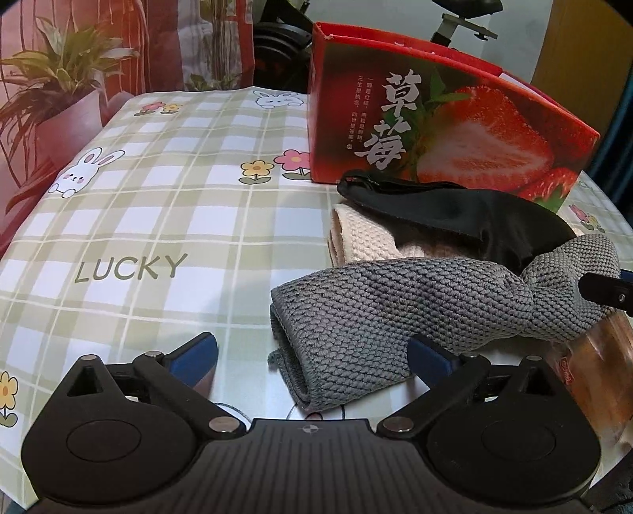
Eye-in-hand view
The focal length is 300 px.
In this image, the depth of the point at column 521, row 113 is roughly 18.1 centimetres.
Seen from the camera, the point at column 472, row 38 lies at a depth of 83.8 centimetres.
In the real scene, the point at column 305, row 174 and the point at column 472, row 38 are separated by 127.0 centimetres, point to point.
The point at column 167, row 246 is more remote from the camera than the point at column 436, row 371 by 9.1 centimetres.
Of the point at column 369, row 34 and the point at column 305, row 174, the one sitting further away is the point at column 369, row 34.
